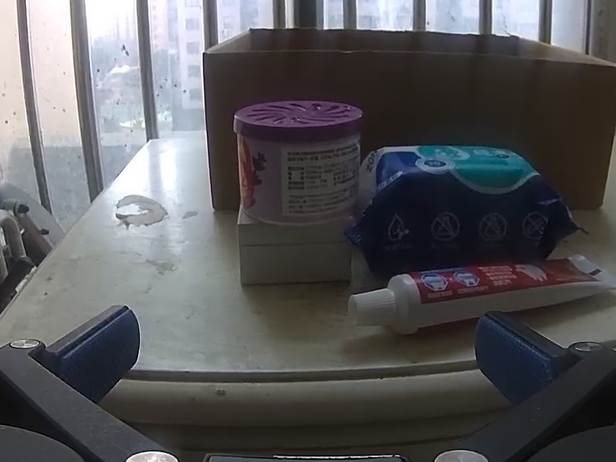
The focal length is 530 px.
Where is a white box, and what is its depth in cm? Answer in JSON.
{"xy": [314, 252], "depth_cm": 26.7}
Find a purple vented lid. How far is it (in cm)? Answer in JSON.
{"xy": [284, 120], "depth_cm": 25.5}
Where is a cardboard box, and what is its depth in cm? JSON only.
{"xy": [540, 101], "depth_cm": 34.2}
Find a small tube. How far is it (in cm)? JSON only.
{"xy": [411, 303], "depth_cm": 22.0}
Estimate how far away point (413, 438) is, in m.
0.203
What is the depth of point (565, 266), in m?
0.268
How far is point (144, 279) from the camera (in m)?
0.275
